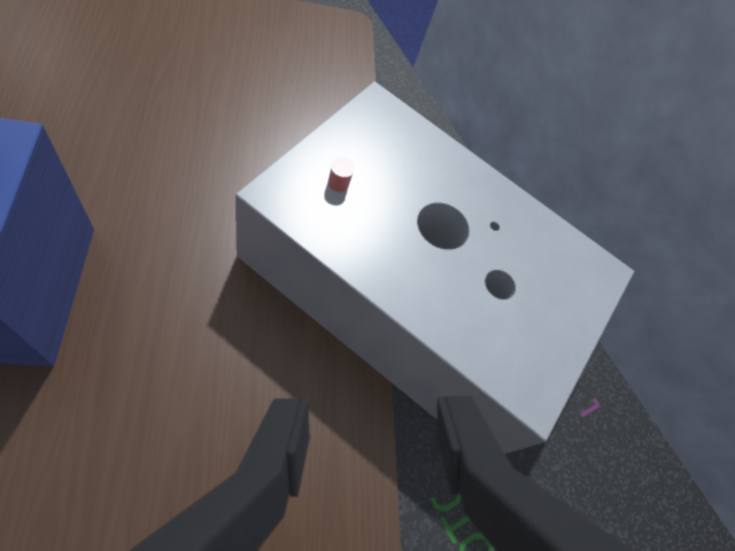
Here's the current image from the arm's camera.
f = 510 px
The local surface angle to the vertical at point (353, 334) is 0 degrees.
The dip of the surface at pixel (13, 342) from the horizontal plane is 90 degrees.
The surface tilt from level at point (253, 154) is 0 degrees.
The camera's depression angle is 61 degrees.
